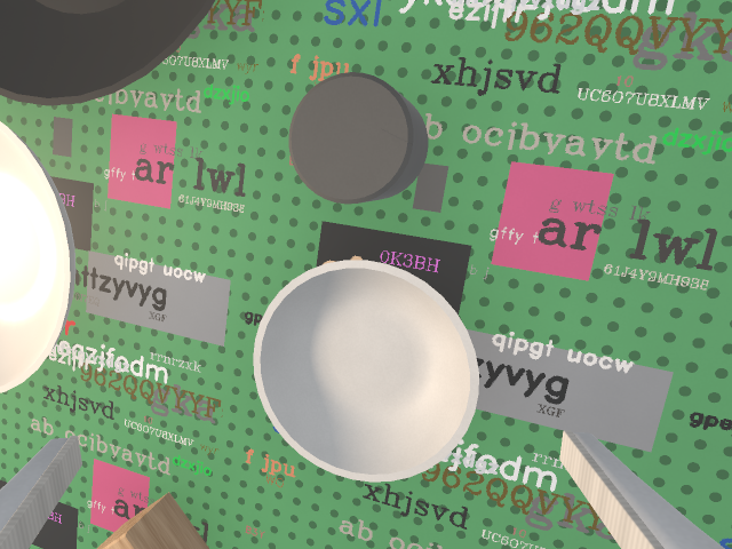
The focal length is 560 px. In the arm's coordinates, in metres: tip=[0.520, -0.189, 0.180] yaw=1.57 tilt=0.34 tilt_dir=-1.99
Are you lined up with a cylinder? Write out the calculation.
Cylinder: at (357, 140)
Going straight down, the gripper lands at: (412, 307)
Error right in the image ≈ -0.013 m
Error up in the image ≈ 0.061 m
Image right, in the arm's axes = (cos(yaw), sin(yaw)) = (cos(1.57), sin(1.57)) = (0.001, 1.000)
Image up, in the arm's axes = (-sin(yaw), cos(yaw)) = (-1.000, 0.001)
Move = error right * image right + error up * image up = -0.013 * (0.001, 1.000) + 0.061 * (-1.000, 0.001) = (-0.061, -0.013) m
New position = tip + move = (0.520, -0.189) + (-0.061, -0.013) = (0.459, -0.202) m
Distance to move = sqrt((-0.061)^2 + (-0.013)^2) = 0.062 m
Lined up (within 0.02 m)? 0.062 >= 0.02, so no
